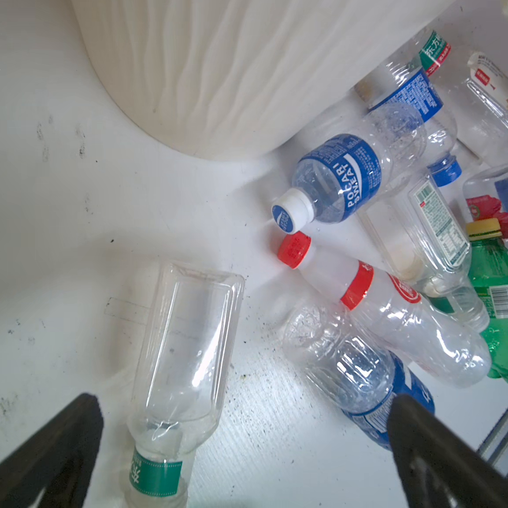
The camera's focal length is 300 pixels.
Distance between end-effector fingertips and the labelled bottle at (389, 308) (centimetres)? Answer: Looks like 18.9 cm.
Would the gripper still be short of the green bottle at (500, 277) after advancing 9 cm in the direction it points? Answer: Yes
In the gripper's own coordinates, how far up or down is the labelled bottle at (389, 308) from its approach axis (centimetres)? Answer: You'd move 6.7 cm down.
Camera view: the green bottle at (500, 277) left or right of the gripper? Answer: That's right.
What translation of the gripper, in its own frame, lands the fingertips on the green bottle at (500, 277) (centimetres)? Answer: Go 26.0 cm right, 7.7 cm down and 19.0 cm forward.
